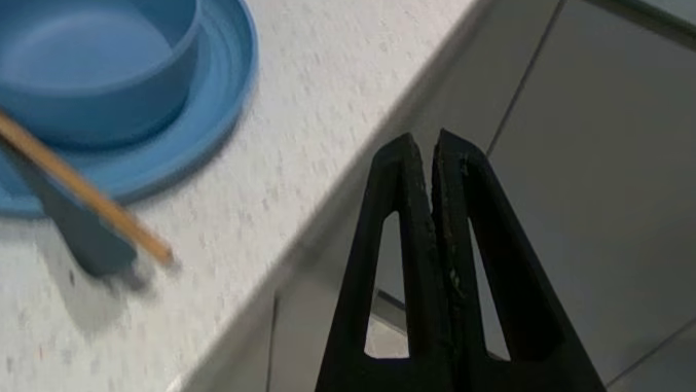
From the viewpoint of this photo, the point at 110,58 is 0.355 m away.
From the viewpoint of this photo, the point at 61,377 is 0.281 m away.
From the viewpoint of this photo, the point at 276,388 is 0.628 m away.
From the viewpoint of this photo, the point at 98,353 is 0.287 m away.
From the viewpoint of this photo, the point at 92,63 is 0.352 m away.
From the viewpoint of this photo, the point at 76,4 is 0.362 m away.
